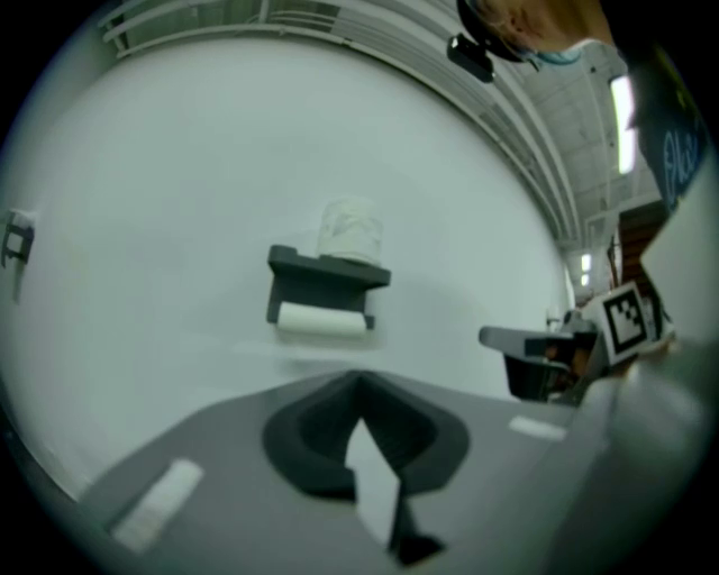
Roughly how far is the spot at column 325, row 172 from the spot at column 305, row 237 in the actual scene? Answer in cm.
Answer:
~16.8cm
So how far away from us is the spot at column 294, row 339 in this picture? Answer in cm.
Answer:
~26.4cm
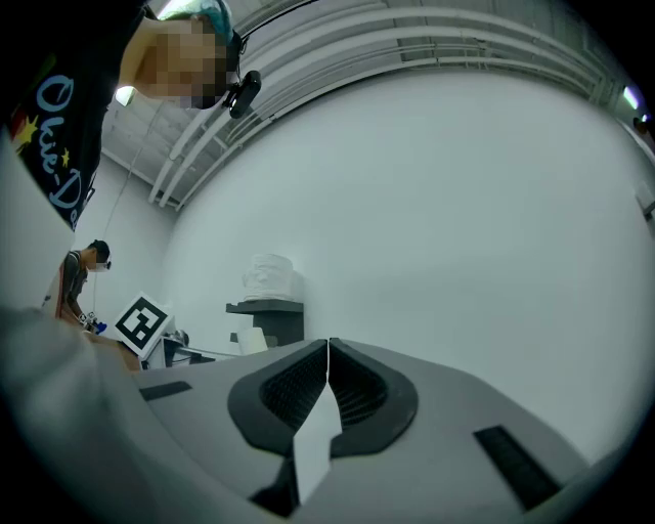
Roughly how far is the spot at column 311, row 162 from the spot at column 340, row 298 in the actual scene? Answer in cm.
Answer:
~51.9cm
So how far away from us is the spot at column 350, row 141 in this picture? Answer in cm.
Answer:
~48.1cm
